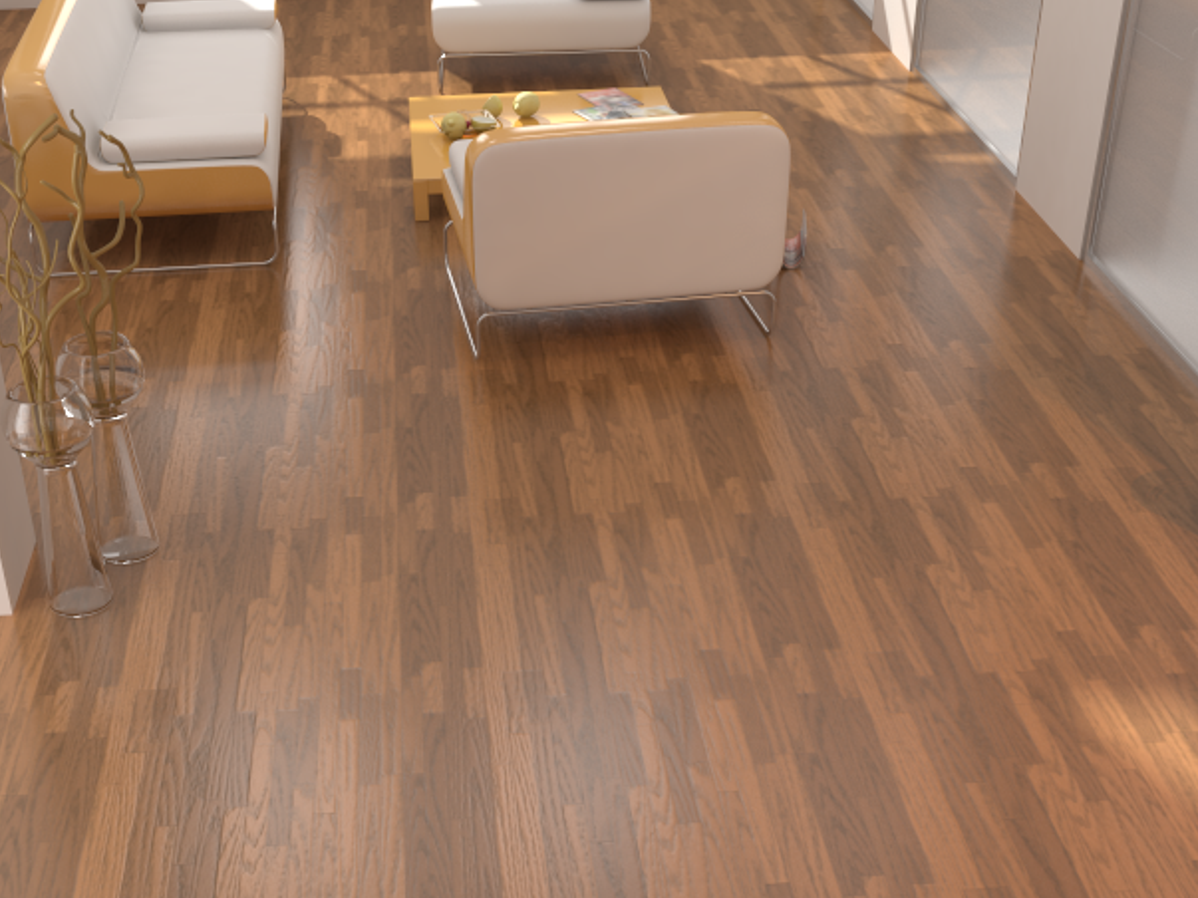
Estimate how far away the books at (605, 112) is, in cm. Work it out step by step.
Edges: (574, 114), (645, 108)
Physical size ~ 27.0 cm
Size in pixels = sqrt((645 - 574)**2 + (114 - 108)**2) = 71 px
Focal length ~ 1760 px
Depth = focal length * physical size / size in pixels = 1760 * 27.0 / 71 = 669.3 cm
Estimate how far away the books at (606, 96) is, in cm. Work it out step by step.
Edges: (580, 96), (632, 96)
Physical size ~ 20.3 cm
Size in pixels = 632 - 580 = 52 px
Depth = focal length * physical size / size in pixels = 1760 * 20.3 / 52 = 687.1 cm
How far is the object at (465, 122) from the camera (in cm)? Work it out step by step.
Edges: (439, 130), (497, 114)
Physical size ~ 22.1 cm
Size in pixels = sqrt((497 - 439)**2 + (130 - 114)**2) = 60 px
Depth = focal length * physical size / size in pixels = 1760 * 22.1 / 60 = 648.3 cm
